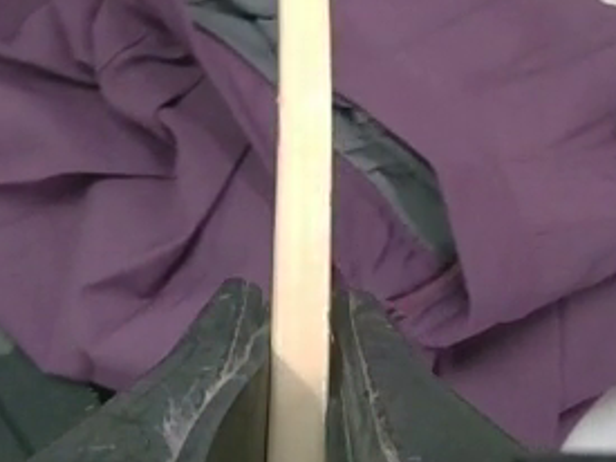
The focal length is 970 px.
What is the distance between the camera and point 252,326?

~116 mm

Please tell me the depth of point 229,377 as seen from the camera.

~98 mm

Compare point 301,30 with point 388,254: which one is closer to the camera?

Point 301,30

Which one is deeper in the image, point 547,274 or point 25,359?

Point 25,359

From where this photo was taken, how far away is point 151,189?

~478 mm

Using depth, how far is point 301,30 from point 229,377?

~51 mm

what is distance between point 252,326 and point 25,359

~401 mm

